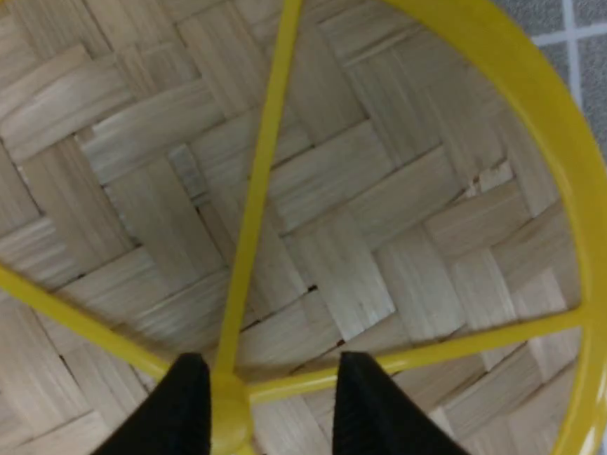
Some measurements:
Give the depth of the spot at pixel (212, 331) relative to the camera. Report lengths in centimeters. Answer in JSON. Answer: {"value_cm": 16.0}
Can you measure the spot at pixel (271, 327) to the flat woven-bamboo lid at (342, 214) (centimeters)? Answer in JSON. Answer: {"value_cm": 3.4}
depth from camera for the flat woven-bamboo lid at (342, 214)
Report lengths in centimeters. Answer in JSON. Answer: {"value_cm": 15.8}
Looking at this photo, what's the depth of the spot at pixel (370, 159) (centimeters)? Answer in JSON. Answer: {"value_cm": 15.9}
